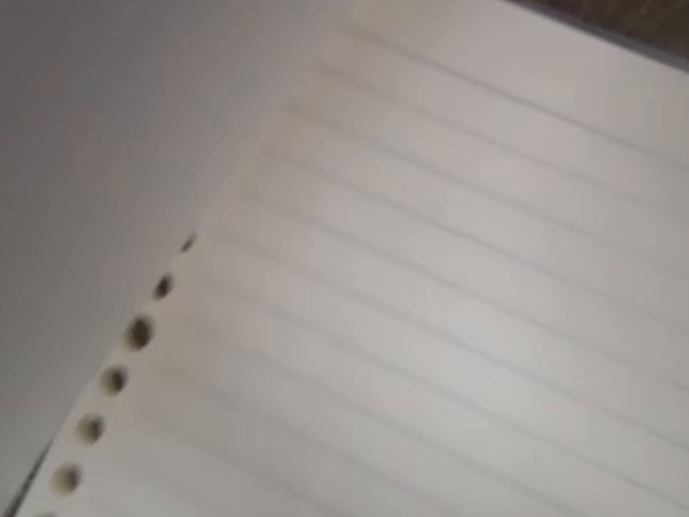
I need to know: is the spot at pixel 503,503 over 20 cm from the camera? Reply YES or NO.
NO
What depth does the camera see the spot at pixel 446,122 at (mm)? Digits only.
135
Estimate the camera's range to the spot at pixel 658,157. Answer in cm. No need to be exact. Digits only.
12
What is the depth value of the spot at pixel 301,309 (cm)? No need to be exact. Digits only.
13
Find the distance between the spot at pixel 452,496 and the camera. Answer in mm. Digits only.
115
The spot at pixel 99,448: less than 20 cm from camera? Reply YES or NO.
YES
